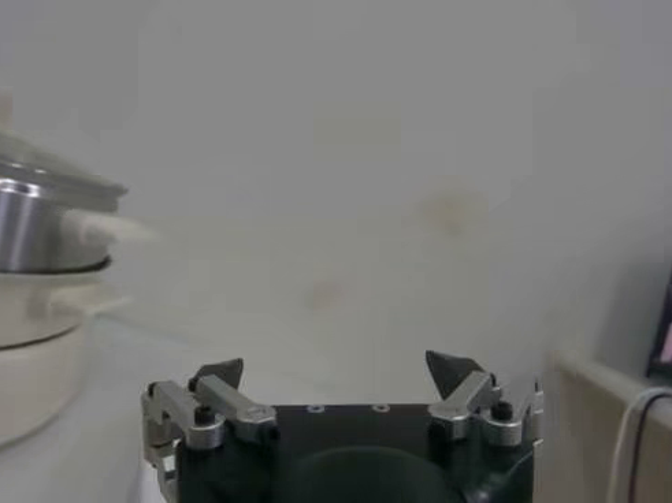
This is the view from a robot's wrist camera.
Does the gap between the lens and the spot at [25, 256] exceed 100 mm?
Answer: yep
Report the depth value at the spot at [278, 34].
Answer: Roughly 688 mm.
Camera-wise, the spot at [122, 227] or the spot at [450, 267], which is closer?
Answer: Should be the spot at [122, 227].
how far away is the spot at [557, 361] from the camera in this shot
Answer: I'd estimate 729 mm.
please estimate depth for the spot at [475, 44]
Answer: The camera is 700 mm from the spot at [475, 44].
